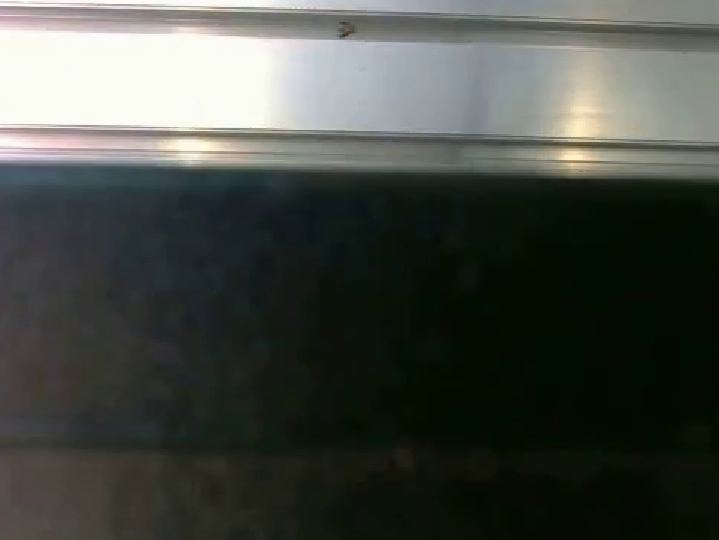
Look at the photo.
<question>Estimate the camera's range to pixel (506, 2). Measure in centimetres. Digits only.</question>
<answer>19.5</answer>
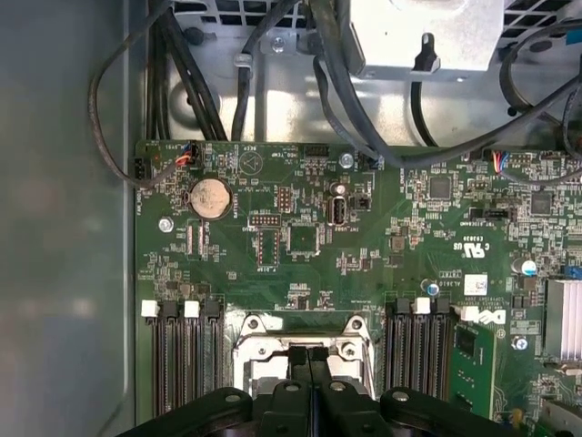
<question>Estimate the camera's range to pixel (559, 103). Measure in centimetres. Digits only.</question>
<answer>19.4</answer>
